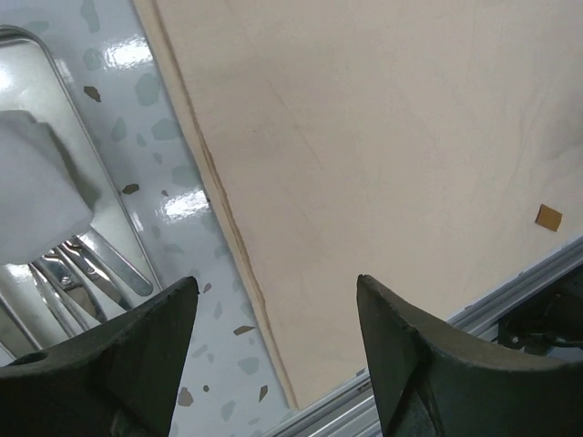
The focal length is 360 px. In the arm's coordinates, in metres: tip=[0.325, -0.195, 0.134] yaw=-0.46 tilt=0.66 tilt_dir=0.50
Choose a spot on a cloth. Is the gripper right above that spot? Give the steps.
Cloth: pixel (43, 209)
Going straight down, the gripper lands at: (215, 207)
Offset right in the picture: about -0.097 m
Offset up in the picture: about 0.016 m
Picture right, in the arm's axes = (cos(yaw), sin(yaw)) = (cos(-0.46), sin(-0.46)) = (0.896, -0.444)
Picture up, in the arm's axes = (-sin(yaw), cos(yaw)) = (0.444, 0.896)
Move = offset right * picture right + offset up * picture up = -0.097 * (0.896, -0.444) + 0.016 * (0.444, 0.896) = (-0.080, 0.057) m
Goal = tip + move = (0.325, -0.195) + (-0.080, 0.057) = (0.245, -0.138) m
Length of the move = sqrt((-0.080)^2 + 0.057^2) = 0.098 m
Lined up (within 0.02 m)? 0.098 >= 0.02, so no
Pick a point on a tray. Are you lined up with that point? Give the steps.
Tray: pixel (31, 82)
Going straight down, the gripper lands at: (215, 207)
Offset right in the picture: about -0.095 m
Offset up in the picture: about 0.080 m
Picture right, in the arm's axes = (cos(yaw), sin(yaw)) = (cos(-0.46), sin(-0.46)) = (0.896, -0.444)
Picture up, in the arm's axes = (-sin(yaw), cos(yaw)) = (0.444, 0.896)
Move = offset right * picture right + offset up * picture up = -0.095 * (0.896, -0.444) + 0.080 * (0.444, 0.896) = (-0.050, 0.114) m
Goal = tip + move = (0.325, -0.195) + (-0.050, 0.114) = (0.275, -0.081) m
Length of the move = sqrt((-0.050)^2 + 0.114^2) = 0.124 m
Lined up (within 0.02 m)? 0.124 >= 0.02, so no
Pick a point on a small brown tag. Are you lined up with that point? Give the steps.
Small brown tag: pixel (549, 218)
Going straight down, the gripper lands at: (215, 207)
Offset right in the picture: about 0.423 m
Offset up in the picture: about -0.061 m
Picture right, in the arm's axes = (cos(yaw), sin(yaw)) = (cos(-0.46), sin(-0.46)) = (0.896, -0.444)
Picture up, in the arm's axes = (-sin(yaw), cos(yaw)) = (0.444, 0.896)
Move = offset right * picture right + offset up * picture up = 0.423 * (0.896, -0.444) + (-0.061) * (0.444, 0.896) = (0.352, -0.242) m
Goal = tip + move = (0.325, -0.195) + (0.352, -0.242) = (0.677, -0.437) m
Length of the move = sqrt(0.352^2 + (-0.242)^2) = 0.427 m
Lined up (within 0.02 m)? 0.427 >= 0.02, so no
